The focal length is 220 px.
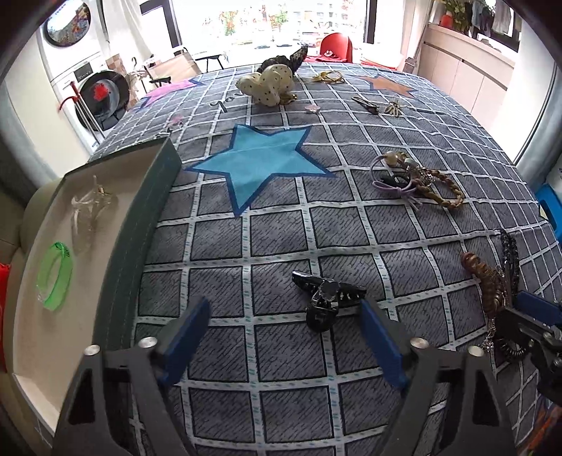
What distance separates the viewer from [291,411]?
0.090m

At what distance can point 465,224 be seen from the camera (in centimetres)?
14.1

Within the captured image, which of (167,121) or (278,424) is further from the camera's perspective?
(167,121)

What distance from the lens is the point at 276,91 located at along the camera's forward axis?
0.772ft

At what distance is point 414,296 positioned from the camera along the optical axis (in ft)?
0.386

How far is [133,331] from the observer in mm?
114

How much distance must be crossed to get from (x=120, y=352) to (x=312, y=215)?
14.0 cm

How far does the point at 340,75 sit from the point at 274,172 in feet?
0.979

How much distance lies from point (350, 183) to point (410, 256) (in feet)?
0.248

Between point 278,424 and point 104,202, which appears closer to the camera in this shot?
point 278,424

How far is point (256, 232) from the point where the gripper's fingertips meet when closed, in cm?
4.7

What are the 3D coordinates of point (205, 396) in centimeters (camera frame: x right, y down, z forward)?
(-4.5, 9.0, 9.5)

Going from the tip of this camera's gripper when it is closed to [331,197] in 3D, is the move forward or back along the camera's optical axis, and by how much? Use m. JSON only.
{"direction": "forward", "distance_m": 0.029}

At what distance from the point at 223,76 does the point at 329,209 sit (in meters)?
0.430

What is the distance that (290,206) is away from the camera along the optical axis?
0.157 m

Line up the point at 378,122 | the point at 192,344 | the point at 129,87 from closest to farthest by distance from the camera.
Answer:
the point at 192,344 → the point at 378,122 → the point at 129,87

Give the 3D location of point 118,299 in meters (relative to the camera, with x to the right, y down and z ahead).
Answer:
(-0.105, 0.038, 0.105)

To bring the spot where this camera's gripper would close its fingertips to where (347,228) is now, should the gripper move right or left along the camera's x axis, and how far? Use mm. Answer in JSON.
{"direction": "right", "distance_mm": 45}

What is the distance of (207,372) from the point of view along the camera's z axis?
103mm

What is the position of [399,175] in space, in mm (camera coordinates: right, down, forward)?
(102, -57, 164)

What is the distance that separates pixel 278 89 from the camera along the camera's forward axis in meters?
0.237

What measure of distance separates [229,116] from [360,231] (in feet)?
0.711

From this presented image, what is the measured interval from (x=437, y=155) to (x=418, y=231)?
12.6 cm

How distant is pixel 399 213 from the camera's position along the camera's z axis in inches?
5.90

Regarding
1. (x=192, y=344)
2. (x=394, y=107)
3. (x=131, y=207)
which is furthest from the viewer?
(x=394, y=107)

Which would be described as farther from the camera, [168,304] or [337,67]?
[337,67]

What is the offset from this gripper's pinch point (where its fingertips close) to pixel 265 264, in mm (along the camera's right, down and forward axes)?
(-11, -19, 6)
